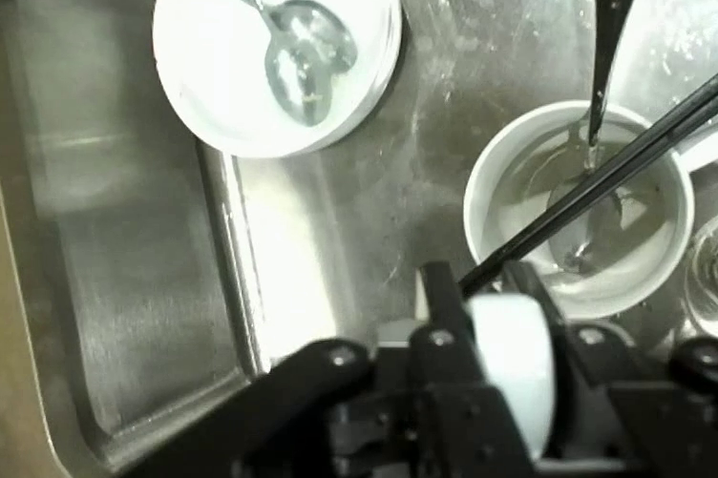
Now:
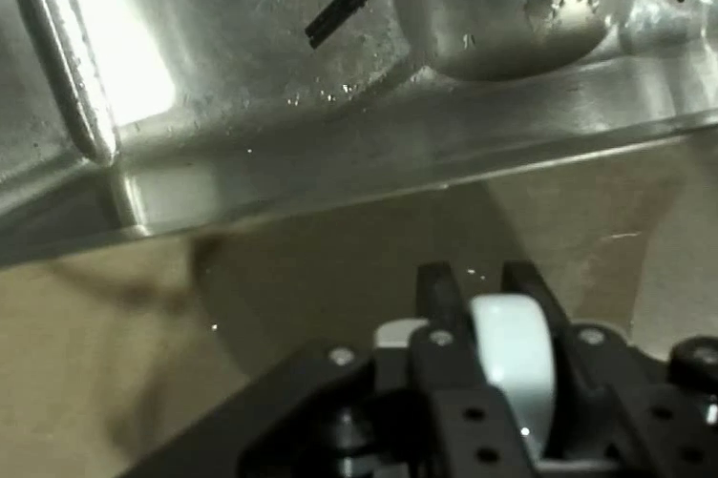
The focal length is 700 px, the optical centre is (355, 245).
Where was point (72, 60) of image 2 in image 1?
[248, 309]
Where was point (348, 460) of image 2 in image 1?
moved
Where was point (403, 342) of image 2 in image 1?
on the gripper
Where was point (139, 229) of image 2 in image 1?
out of view
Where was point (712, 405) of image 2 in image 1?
on the gripper
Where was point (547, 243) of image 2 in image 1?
out of view
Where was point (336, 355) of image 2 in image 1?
on the gripper
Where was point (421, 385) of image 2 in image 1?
on the gripper
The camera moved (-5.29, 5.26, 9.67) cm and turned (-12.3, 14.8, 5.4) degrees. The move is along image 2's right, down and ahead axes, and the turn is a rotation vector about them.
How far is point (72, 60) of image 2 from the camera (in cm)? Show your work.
Match in image 1: (248, 309)
Lens distortion: small
With the camera's turn undone = (248, 309) rotated by (12.3, -14.8, -5.4) degrees = (50, 176)
Parallax in y = 176 - 60 = 116 px
Pixels from centre = 176 - 245 = -69 px
Depth = (focal length × move down - pixels from centre × move ahead) / parallax = (700 × 5.26 - (-69) × 9.67) / 116 = (3682 - (-667.23)) / 116 = 4349.23 / 116 = 37.5 cm
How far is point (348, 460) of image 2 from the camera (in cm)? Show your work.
Match in image 1: it moved, so can't triangulate
Depth by eye ≈ 12.2 cm
